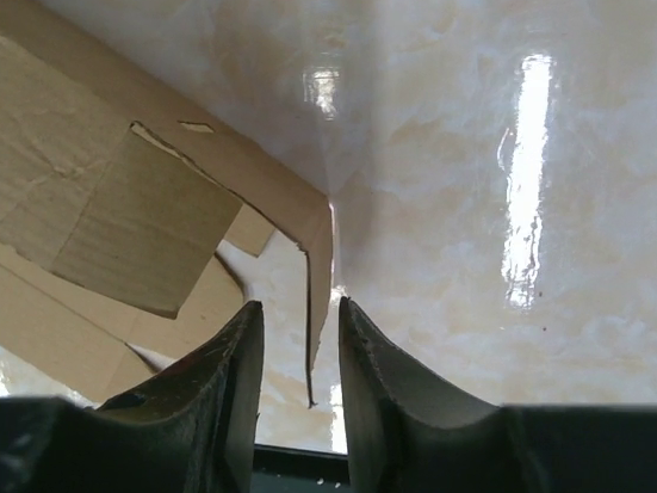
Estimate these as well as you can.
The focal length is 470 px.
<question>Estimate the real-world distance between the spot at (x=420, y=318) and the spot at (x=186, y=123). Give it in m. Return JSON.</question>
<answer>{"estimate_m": 0.14}</answer>
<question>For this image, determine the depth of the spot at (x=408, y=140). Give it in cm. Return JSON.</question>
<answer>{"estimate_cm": 20}</answer>
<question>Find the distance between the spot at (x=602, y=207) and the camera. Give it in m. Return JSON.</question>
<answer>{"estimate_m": 0.19}</answer>
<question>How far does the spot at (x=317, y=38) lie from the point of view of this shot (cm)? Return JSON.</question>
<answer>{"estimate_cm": 19}</answer>
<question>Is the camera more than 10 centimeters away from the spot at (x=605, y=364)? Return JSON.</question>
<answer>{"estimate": true}</answer>
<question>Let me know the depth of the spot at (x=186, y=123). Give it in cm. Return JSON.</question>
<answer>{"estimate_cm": 17}</answer>
